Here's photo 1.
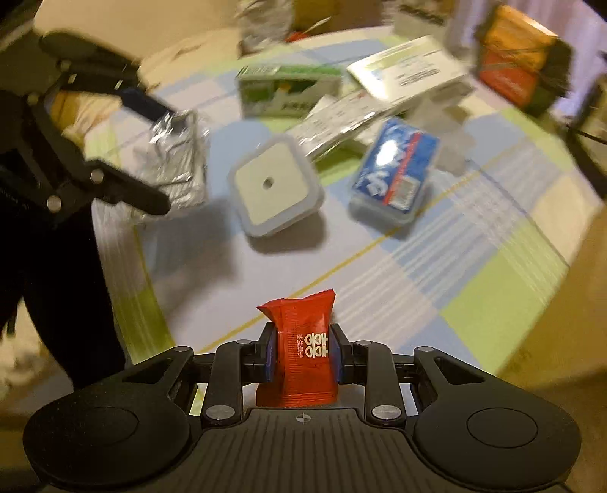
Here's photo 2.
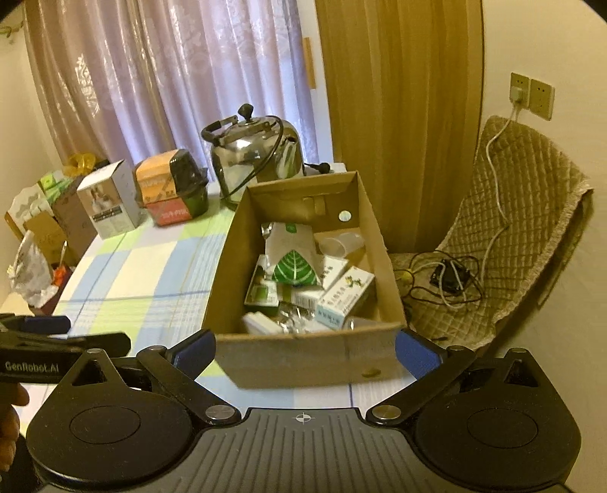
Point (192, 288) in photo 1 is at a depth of 0.207 metres.
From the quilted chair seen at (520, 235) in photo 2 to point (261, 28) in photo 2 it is 1.488 metres.
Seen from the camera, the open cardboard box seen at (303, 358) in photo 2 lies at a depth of 0.294 metres.
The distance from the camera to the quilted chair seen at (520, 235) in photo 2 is 0.550 metres.
